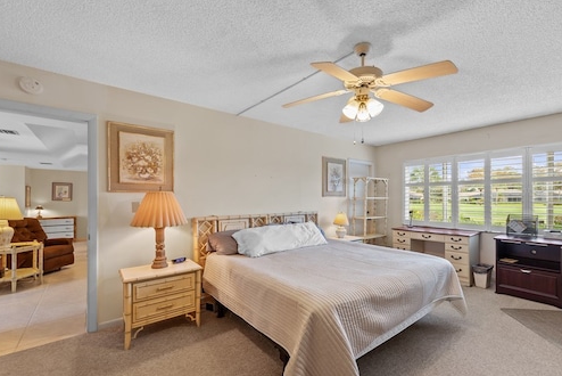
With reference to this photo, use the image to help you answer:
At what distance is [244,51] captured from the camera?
2295mm

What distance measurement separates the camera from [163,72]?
2.72 m

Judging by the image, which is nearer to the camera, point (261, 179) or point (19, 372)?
point (19, 372)

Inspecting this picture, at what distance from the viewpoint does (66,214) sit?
8760mm

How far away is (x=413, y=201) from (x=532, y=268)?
2235 mm

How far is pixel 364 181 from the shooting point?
5.57 meters

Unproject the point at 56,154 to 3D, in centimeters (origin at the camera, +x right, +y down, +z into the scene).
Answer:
(-501, -72, 649)

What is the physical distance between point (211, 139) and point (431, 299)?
319cm

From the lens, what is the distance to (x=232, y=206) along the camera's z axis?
3846mm

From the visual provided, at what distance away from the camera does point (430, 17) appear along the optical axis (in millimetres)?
1762

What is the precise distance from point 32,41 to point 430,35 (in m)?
3.04

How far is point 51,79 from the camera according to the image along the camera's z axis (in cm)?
280

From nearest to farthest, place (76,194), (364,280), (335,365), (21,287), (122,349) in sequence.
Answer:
(335,365)
(364,280)
(122,349)
(21,287)
(76,194)

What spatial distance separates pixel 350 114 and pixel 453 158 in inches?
141

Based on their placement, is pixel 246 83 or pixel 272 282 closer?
pixel 272 282

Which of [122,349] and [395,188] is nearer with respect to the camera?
[122,349]

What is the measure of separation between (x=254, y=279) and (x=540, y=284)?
375 centimetres

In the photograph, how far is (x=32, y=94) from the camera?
2.71 meters

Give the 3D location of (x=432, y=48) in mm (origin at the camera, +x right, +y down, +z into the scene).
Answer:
(1213, -1096, 2104)

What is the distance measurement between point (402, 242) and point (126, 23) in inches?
190

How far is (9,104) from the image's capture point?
2.63 meters

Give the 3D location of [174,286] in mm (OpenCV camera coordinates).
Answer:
(-1063, 1009, 2765)

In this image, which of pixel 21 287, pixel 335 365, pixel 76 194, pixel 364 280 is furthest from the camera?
pixel 76 194
